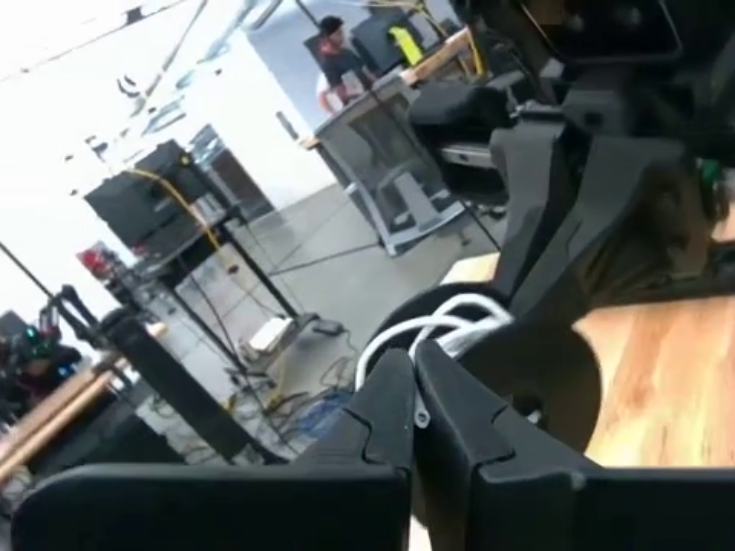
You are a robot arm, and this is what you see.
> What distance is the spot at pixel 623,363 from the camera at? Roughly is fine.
approx. 0.53m
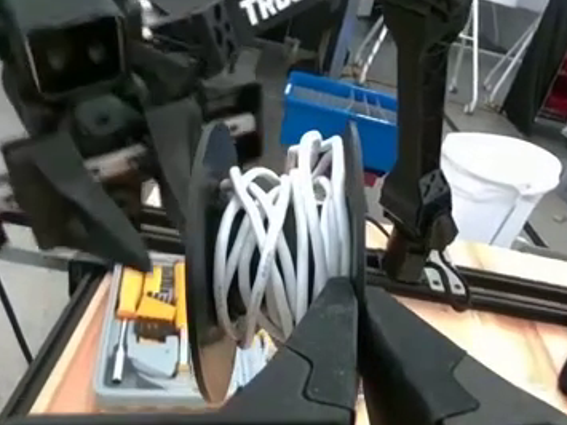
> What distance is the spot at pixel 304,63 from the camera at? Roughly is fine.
approx. 3.10m
